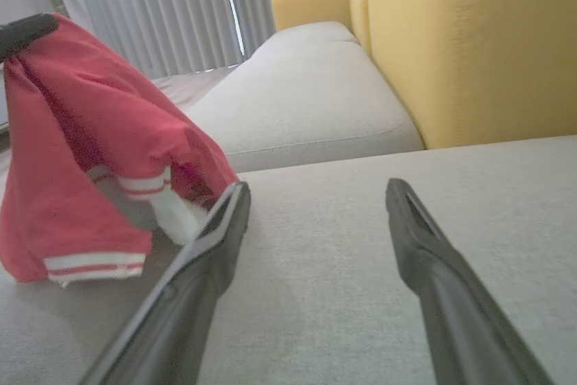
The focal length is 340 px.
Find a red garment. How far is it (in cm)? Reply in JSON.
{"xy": [100, 128], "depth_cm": 21.7}
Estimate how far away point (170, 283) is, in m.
0.073
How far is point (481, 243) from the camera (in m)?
0.249
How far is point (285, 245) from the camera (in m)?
0.279
